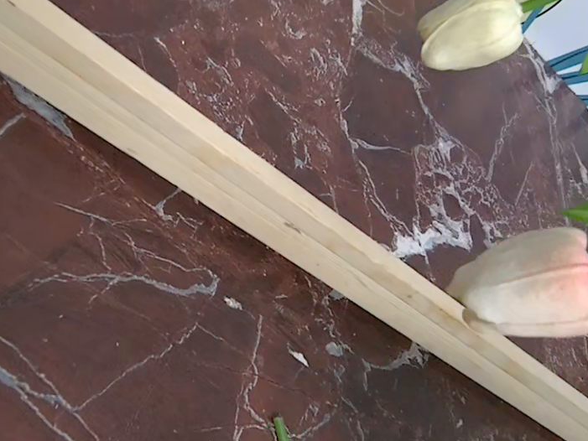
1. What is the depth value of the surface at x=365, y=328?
355 millimeters
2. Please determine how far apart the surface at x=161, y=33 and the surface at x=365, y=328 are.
201 millimeters
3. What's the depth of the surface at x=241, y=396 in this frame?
282 millimeters
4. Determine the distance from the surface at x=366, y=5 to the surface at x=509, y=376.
263 millimeters
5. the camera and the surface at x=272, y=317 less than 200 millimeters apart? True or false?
false
